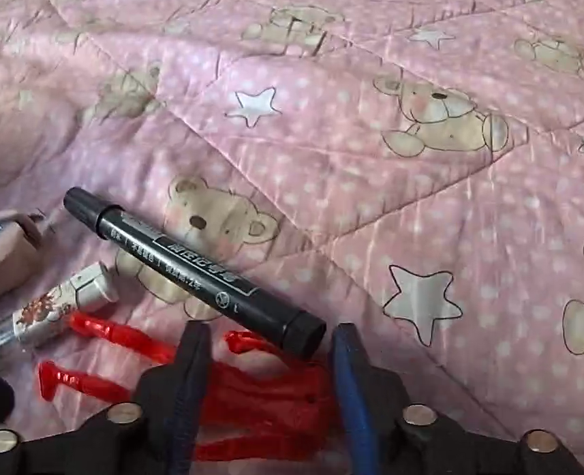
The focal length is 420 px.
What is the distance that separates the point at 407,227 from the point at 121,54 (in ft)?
0.745

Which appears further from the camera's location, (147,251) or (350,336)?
(147,251)

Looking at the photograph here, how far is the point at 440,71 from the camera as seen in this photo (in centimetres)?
20.9

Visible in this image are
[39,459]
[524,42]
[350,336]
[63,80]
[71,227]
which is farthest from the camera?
[63,80]

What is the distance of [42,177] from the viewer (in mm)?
200

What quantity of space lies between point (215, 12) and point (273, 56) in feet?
0.292

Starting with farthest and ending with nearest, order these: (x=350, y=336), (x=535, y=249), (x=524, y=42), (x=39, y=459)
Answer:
(x=524, y=42) → (x=535, y=249) → (x=350, y=336) → (x=39, y=459)

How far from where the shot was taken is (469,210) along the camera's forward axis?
0.158 metres

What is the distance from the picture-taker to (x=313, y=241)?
6.29 inches

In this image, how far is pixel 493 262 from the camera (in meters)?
0.145

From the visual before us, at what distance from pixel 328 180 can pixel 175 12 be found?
21.7 cm

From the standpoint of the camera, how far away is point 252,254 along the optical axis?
0.522 ft

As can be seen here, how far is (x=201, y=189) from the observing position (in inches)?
7.05

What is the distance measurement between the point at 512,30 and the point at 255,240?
22.6cm

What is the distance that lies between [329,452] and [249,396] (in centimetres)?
3.0

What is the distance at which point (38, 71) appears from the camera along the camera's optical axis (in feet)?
0.882

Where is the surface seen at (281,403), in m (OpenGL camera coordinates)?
(-0.003, -0.050, -0.119)

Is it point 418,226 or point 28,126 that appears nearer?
point 418,226

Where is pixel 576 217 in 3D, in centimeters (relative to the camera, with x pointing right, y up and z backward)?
(12.1, 0.8, -15.0)

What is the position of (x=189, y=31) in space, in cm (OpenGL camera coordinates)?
(-7.1, 14.5, -26.5)

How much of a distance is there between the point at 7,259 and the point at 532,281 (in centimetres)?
21.1

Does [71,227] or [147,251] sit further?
[71,227]

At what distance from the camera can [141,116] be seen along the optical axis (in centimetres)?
21.3
